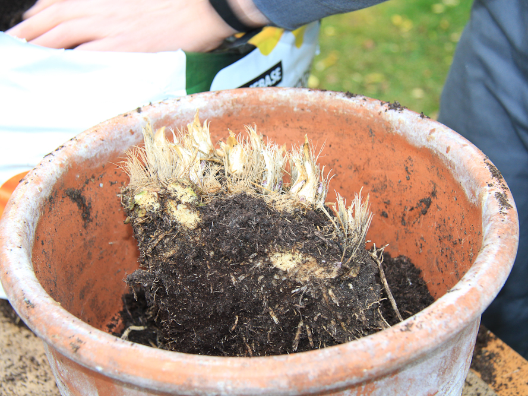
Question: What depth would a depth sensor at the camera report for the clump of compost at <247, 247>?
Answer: about 381 millimetres

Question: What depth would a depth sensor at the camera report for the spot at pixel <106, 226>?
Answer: about 456 millimetres

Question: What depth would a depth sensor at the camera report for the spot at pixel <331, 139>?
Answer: about 467 millimetres

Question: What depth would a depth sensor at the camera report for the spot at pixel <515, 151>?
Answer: about 565 millimetres

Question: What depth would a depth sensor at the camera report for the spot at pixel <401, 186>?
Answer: about 448 millimetres

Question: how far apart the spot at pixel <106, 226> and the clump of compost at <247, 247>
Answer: about 129 millimetres

